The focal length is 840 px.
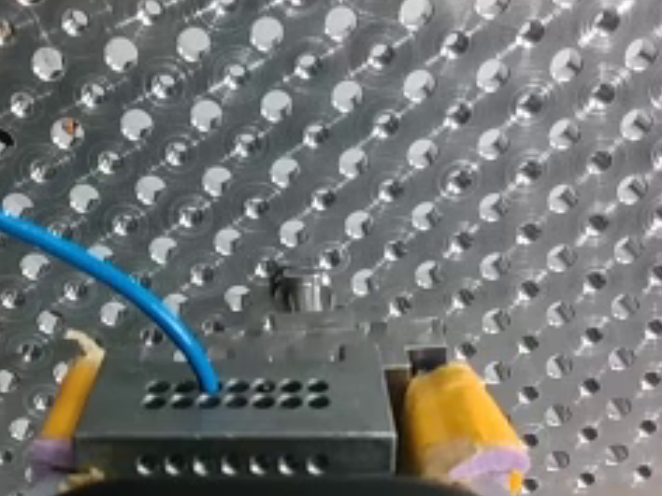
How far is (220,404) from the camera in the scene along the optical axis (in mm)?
119

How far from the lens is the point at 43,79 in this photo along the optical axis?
230 millimetres

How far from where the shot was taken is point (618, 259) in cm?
27.0

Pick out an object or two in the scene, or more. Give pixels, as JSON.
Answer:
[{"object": "metal connector block", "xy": [239, 413]}]

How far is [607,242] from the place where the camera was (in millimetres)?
267

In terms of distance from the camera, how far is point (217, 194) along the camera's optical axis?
249mm

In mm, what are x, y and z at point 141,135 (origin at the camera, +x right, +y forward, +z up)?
(-54, 239, 32)

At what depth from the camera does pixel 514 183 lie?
0.840 ft

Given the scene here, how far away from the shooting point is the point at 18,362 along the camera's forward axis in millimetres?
269

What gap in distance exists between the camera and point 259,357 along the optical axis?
13.0 cm

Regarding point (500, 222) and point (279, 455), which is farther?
point (500, 222)

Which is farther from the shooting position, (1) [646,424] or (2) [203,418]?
(1) [646,424]

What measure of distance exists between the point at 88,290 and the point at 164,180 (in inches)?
1.76

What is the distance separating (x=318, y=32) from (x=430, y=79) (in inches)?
1.35

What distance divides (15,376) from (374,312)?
120 mm

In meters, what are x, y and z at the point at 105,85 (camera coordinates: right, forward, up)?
(-0.063, 0.232, 0.045)

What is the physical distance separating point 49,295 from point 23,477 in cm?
7.5

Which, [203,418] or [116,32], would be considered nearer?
[203,418]
